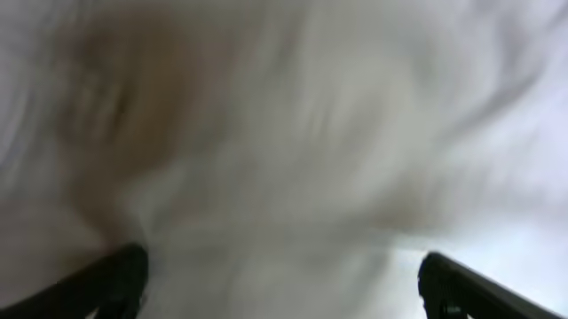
The camera's distance to point [52, 97] comes out to 85 mm.
The estimated depth of point [532, 116] from the camera is 123 mm.
Seen from the camera, point [333, 217] lies at a depth of 117 mm.
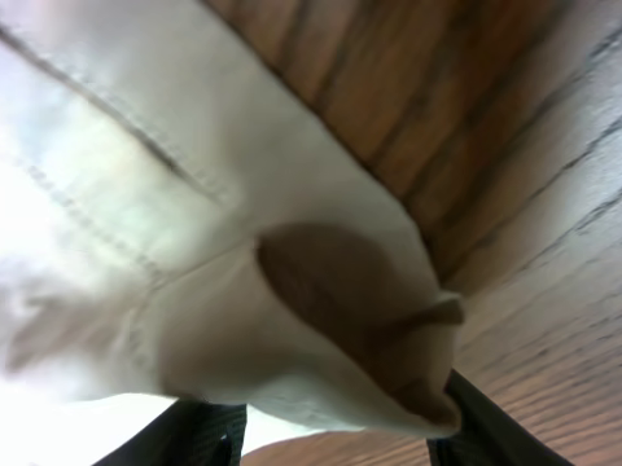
The camera's distance to point [211, 44] comes out to 68 mm.
The estimated depth of point [131, 99] from the camera is 78 mm.
Seen from the camera, point [454, 269] lies at a depth of 85 mm.
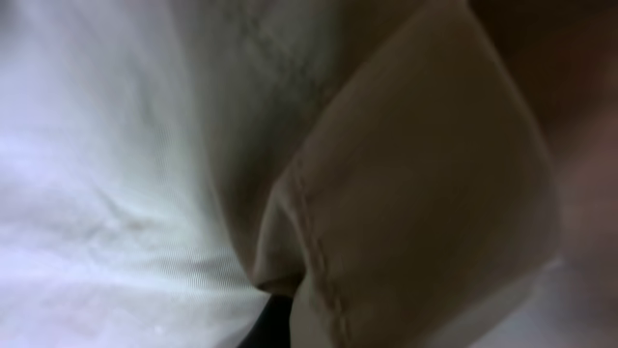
The camera's distance to point [289, 326] comes out to 62 mm.
The estimated depth of point [314, 271] from the camera is 81 mm.
